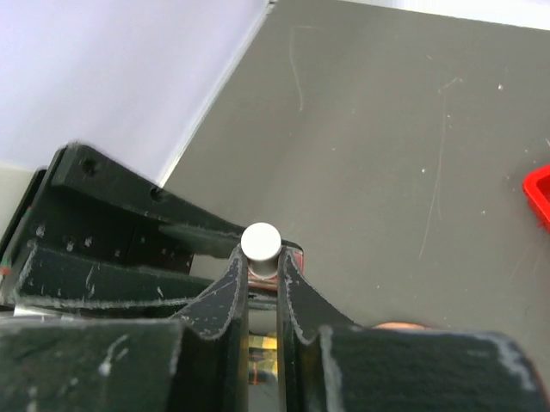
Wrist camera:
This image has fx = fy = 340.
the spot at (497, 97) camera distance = 56.2 centimetres
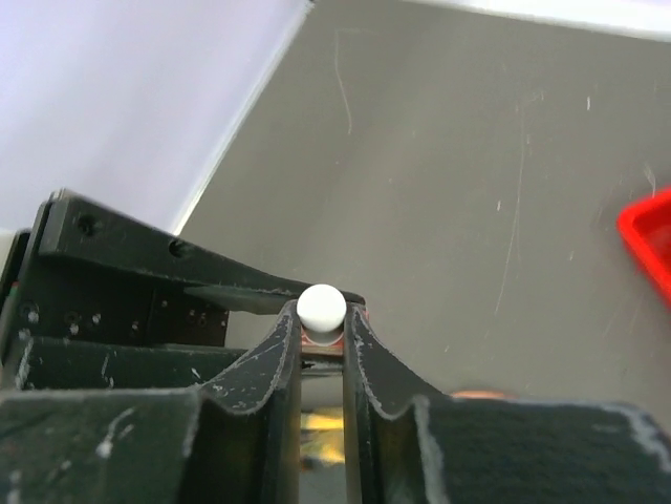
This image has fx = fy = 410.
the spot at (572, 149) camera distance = 56.0 centimetres
